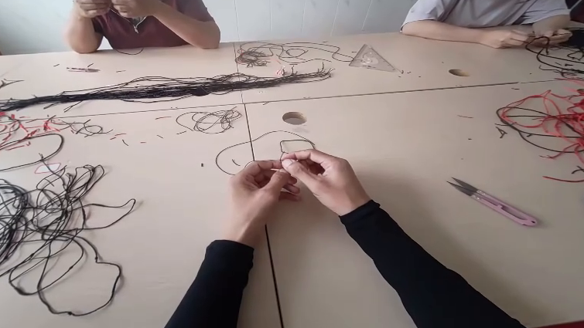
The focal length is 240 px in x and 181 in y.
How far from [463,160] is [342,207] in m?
0.281

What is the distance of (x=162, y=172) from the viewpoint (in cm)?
39.7

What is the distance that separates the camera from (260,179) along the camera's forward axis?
1.160 feet

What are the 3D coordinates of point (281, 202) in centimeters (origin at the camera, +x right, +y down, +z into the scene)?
(-1.7, 6.8, 36.5)

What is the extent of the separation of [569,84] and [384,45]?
47.5 centimetres

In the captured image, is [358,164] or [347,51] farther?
[347,51]

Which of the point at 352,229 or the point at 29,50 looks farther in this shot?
the point at 29,50

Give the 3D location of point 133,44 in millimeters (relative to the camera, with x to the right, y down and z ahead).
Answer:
(-562, -557, 713)

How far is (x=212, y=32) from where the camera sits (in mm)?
700

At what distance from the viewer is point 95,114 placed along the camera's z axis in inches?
19.54

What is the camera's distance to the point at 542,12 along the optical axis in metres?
0.890

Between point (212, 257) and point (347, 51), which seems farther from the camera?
point (347, 51)

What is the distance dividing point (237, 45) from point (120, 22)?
39.3cm

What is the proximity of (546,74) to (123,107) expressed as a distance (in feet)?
3.604

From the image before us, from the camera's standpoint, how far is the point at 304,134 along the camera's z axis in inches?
18.93

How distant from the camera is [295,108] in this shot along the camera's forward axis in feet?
1.759

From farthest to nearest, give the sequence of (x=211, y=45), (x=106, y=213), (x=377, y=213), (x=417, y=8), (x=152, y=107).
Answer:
(x=417, y=8) > (x=211, y=45) > (x=152, y=107) > (x=106, y=213) > (x=377, y=213)

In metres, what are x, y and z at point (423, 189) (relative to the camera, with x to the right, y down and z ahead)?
(0.192, 0.043, 0.407)

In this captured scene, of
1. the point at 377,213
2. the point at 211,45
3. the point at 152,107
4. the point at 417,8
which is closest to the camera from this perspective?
the point at 377,213

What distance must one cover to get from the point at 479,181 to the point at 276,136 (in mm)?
334

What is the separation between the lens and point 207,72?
0.621 m

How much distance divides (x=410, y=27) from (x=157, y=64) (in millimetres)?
925

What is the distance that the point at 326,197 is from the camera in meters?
0.319
